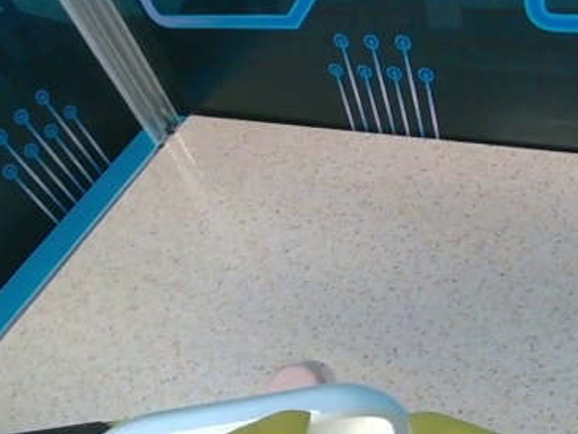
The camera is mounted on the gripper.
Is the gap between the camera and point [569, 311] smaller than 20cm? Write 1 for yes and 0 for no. 0
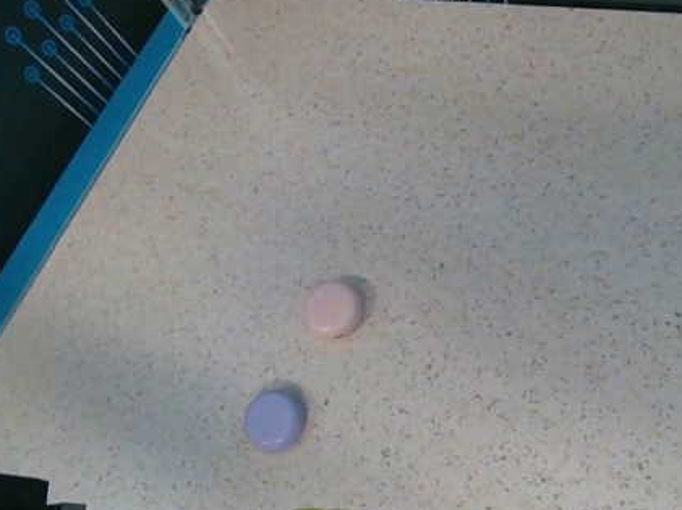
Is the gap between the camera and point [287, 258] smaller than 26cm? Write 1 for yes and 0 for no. 0
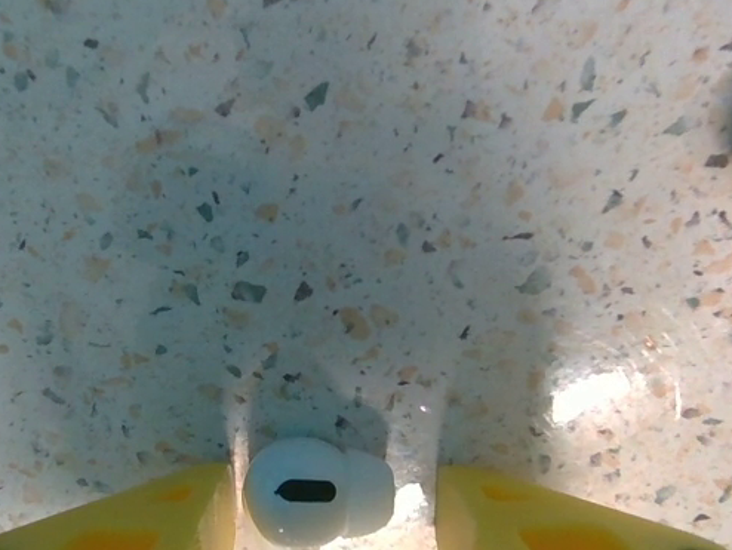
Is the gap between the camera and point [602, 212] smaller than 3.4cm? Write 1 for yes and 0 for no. 0
